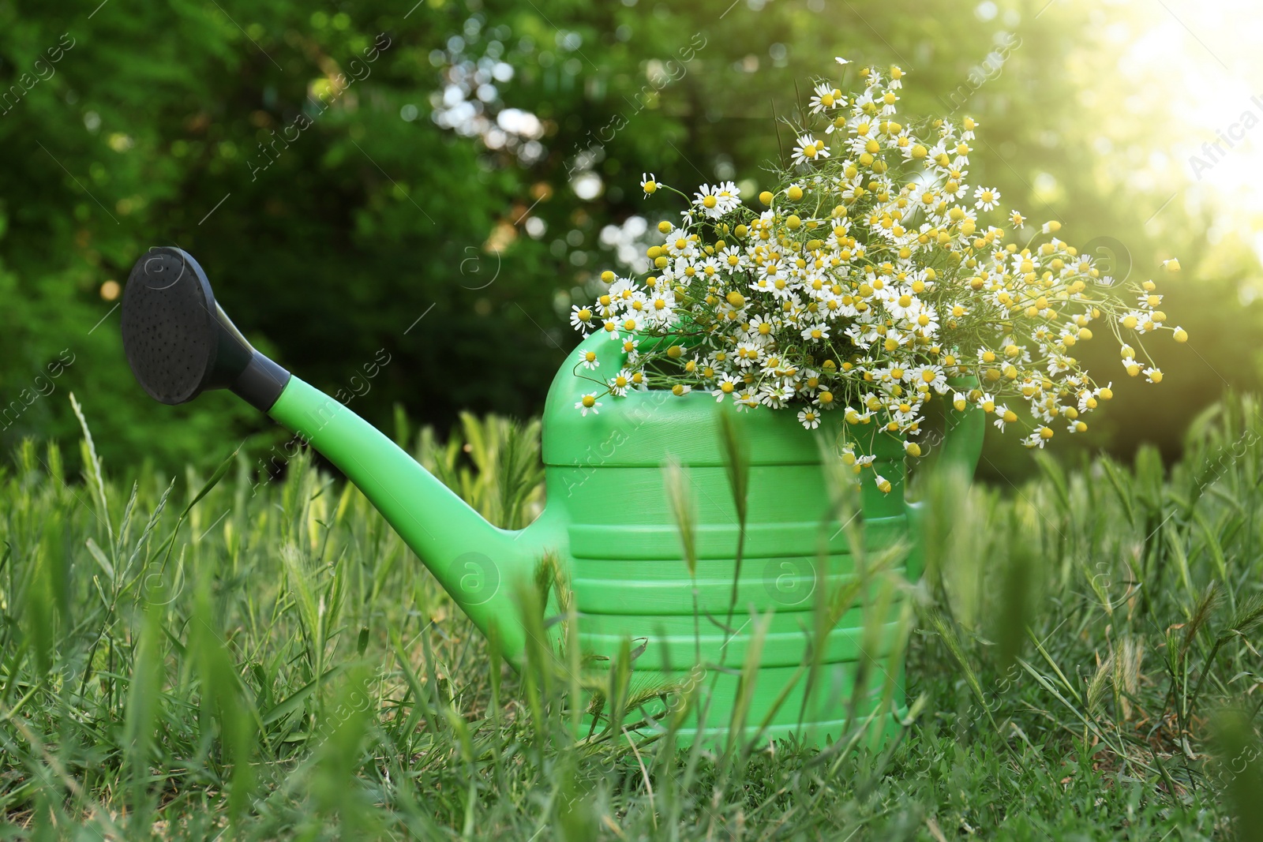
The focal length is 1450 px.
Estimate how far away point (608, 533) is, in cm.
89.0
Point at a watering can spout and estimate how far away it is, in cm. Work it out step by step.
Location: (357, 448)
Edge pixels: (126, 286), (521, 626)
Size in pixels = √((521 - 126)² + (626 - 286)²) = 521 px
Physical size ≈ 32.0 cm
Depth = focal length · physical size / size in pixels = 1450 · 32.0 / 521 = 89.1 cm
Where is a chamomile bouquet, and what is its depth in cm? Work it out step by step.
Location: (869, 286)
Edge pixels: (601, 277), (1182, 332)
Size in pixels = √((1182 - 601)² + (332 - 277)²) = 584 px
Physical size ≈ 35.8 cm
Depth = focal length · physical size / size in pixels = 1450 · 35.8 / 584 = 88.9 cm
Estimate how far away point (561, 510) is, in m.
0.917
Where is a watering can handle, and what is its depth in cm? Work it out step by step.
Location: (949, 458)
Edge pixels: (908, 577), (976, 383)
Size in pixels = √((976 - 908)² + (577 - 383)²) = 206 px
Physical size ≈ 13.4 cm
Depth = focal length · physical size / size in pixels = 1450 · 13.4 / 206 = 94.3 cm
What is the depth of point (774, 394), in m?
0.850
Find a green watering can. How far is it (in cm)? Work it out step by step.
Location: (609, 519)
Edge pixels: (123, 330), (900, 645)
Size in pixels = √((900 - 123)² + (645 - 330)²) = 838 px
Physical size ≈ 51.3 cm
Depth = focal length · physical size / size in pixels = 1450 · 51.3 / 838 = 88.8 cm
